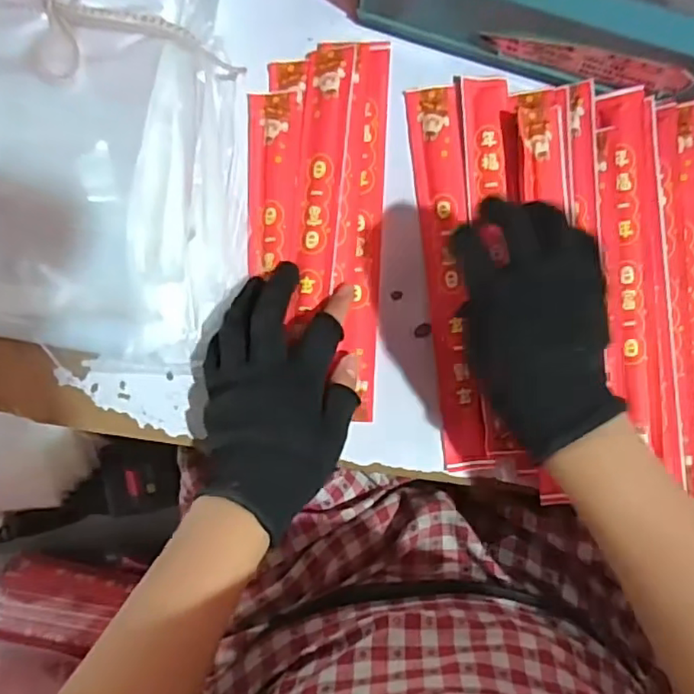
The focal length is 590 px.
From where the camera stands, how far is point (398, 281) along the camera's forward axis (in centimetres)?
42.6

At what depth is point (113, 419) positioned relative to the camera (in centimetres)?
43.1

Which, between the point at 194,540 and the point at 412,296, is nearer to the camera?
the point at 194,540

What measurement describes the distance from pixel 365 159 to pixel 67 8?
0.674 ft

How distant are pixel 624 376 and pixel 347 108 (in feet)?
0.892

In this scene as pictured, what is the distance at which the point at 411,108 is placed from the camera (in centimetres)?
44.1

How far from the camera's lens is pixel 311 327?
397mm

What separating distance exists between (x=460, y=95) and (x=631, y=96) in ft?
0.390

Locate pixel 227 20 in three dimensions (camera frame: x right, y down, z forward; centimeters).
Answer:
(-8.6, -23.8, 46.2)

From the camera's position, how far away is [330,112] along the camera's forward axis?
436 mm

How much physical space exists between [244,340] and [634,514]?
0.259 meters

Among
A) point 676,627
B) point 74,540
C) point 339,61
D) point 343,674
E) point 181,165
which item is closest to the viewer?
point 676,627

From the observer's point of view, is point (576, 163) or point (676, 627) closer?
point (676, 627)

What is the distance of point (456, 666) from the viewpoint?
313 mm

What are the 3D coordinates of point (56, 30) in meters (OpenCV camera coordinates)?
(-0.179, -0.196, 0.402)

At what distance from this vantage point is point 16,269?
0.394 meters

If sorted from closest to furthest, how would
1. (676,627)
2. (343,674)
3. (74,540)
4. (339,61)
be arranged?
(676,627) < (343,674) < (339,61) < (74,540)

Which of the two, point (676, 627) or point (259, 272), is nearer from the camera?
point (676, 627)

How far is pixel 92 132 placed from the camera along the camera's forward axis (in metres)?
0.389

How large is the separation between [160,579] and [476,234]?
10.38 inches

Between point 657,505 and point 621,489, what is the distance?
20mm

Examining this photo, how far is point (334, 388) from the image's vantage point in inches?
15.29

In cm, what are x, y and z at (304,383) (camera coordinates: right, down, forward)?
(-2.7, 2.5, 38.9)
